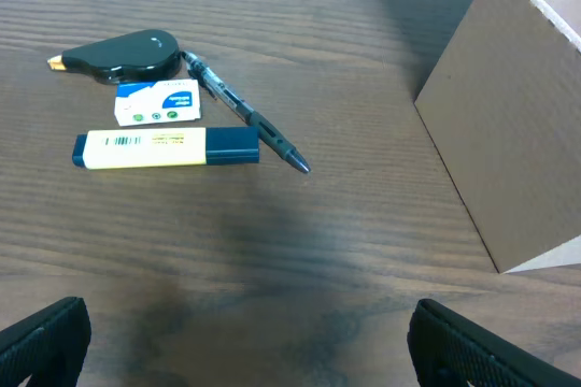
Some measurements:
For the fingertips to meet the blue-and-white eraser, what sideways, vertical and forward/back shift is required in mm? left: 63, then up: 25, then forward: 165
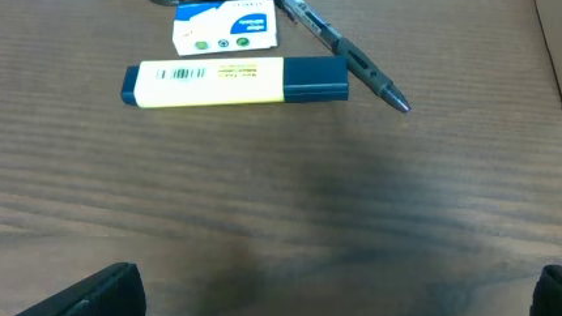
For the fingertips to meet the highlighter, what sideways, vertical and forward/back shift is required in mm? left: 66, then up: 3, then forward: 134
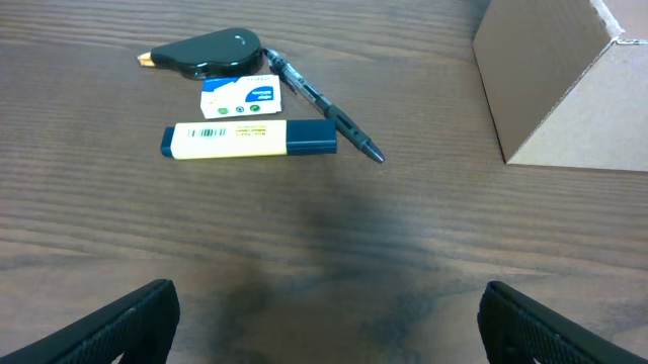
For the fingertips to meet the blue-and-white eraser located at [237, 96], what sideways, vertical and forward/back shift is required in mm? left: 63, then up: 25, then forward: 165
